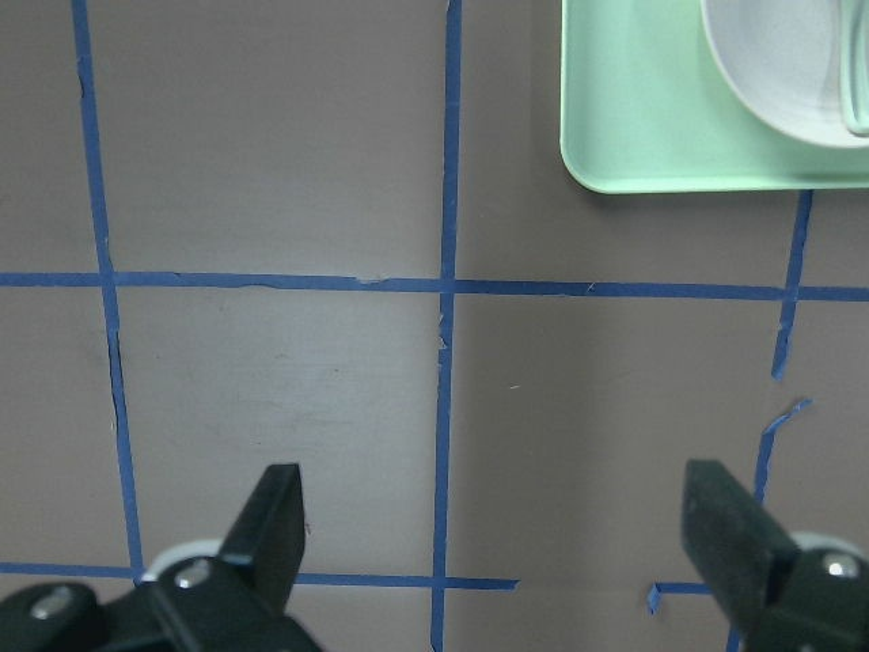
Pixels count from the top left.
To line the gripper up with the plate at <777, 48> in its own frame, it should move 19.2 cm to the right and 15.9 cm up.
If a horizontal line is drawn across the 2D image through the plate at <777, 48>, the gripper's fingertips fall below it.
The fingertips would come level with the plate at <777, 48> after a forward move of 28.4 cm.
